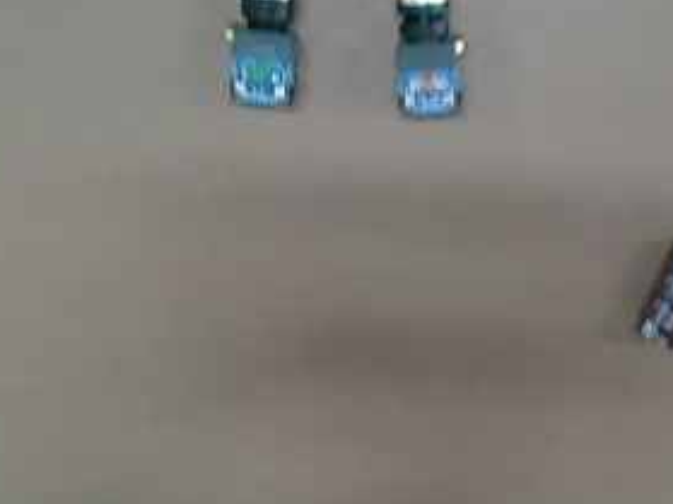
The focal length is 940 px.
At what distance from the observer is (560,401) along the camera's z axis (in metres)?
0.588

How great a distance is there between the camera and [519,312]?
1.886ft

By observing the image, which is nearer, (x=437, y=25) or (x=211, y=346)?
(x=437, y=25)

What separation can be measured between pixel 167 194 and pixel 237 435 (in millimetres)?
163

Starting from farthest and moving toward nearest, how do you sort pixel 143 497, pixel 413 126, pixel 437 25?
pixel 143 497 → pixel 413 126 → pixel 437 25

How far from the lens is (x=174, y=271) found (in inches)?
23.17

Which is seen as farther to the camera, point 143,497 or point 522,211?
point 143,497

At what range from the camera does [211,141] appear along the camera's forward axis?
56.5cm

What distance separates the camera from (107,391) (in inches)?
24.20

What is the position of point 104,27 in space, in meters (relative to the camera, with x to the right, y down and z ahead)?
(-0.131, -0.129, 0.553)

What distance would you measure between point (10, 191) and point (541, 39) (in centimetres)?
32.9

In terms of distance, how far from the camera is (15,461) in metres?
0.634

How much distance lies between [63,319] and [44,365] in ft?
0.114

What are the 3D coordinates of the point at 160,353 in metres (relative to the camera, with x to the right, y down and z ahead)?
(-0.110, 0.064, 0.604)

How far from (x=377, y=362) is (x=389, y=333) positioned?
0.070ft

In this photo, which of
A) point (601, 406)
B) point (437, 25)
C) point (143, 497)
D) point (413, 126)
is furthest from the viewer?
point (143, 497)

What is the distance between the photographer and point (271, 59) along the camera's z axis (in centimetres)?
52.0

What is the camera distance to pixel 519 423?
59.4 centimetres

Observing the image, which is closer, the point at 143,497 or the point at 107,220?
the point at 107,220

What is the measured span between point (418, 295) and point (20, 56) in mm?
272

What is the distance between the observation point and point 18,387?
2.033ft

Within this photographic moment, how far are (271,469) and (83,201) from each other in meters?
0.208

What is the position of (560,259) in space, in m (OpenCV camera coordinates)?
(0.138, 0.005, 0.563)
